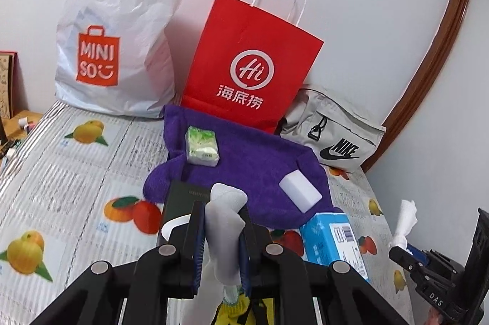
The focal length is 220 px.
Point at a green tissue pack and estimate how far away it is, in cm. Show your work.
Position in the image: (203, 147)
Edge pixels: (185, 146), (217, 146)
Span in pixels = 217 - 185 = 32 px
Physical span ≈ 5.9 cm
Distance = focal length · physical span / span in pixels = 220 · 5.9 / 32 = 40.6 cm
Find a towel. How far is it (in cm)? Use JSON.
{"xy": [247, 168], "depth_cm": 43.0}
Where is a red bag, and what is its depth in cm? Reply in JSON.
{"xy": [247, 65], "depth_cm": 39.7}
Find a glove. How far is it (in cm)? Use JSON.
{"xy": [222, 236], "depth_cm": 9.7}
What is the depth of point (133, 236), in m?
0.26
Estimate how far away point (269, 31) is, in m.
0.35
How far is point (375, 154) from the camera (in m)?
0.70
